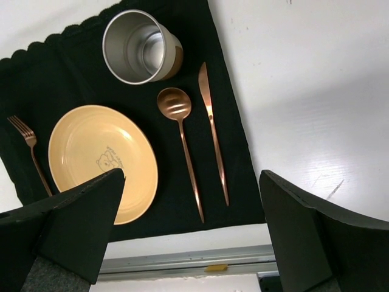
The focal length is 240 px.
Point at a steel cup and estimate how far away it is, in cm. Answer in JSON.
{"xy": [139, 48], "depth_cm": 32.5}
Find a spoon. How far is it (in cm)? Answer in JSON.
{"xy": [174, 104], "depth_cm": 33.7}
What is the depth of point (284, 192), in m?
0.105
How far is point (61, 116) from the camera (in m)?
0.403
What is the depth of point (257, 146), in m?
0.342
